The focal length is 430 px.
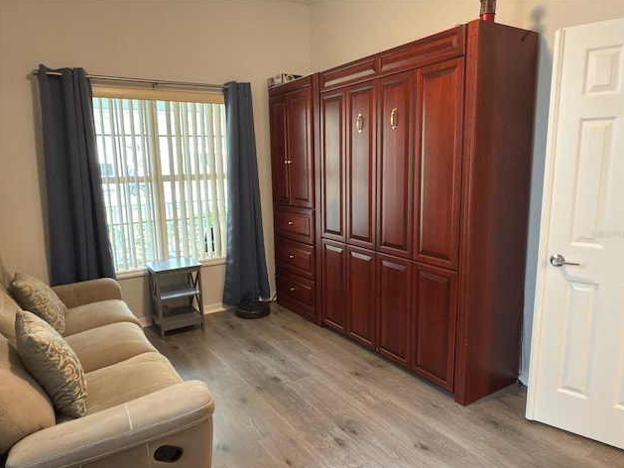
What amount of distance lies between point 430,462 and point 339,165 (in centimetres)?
200

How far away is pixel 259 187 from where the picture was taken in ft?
13.4

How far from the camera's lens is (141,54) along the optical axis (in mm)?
3471

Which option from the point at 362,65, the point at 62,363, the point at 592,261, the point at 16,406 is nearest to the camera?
the point at 16,406

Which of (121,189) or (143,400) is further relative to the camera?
(121,189)

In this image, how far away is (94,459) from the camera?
1383 millimetres

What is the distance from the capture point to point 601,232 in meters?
1.99

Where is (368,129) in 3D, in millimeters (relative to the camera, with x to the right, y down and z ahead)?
(376, -696, 2887)

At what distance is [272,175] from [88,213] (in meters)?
1.64

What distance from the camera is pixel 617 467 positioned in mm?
1948

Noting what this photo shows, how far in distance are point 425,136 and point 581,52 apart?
816 mm

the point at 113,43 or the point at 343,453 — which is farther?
the point at 113,43

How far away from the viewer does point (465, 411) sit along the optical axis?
2397 millimetres

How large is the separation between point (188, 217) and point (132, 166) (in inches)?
25.6

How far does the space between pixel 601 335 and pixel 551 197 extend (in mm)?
688

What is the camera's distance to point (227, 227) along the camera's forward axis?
4.00m

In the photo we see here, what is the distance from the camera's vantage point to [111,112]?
3416mm

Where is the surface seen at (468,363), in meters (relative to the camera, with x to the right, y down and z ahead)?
(0.87, 0.72, 2.42)

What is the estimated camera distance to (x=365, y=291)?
3.11 m

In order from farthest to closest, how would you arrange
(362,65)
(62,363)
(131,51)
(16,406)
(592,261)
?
(131,51) > (362,65) > (592,261) > (62,363) > (16,406)

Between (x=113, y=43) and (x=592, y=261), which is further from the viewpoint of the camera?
(x=113, y=43)

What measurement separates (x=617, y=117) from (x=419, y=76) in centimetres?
100

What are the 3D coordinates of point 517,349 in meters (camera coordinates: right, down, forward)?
(1.25, 0.70, 2.65)
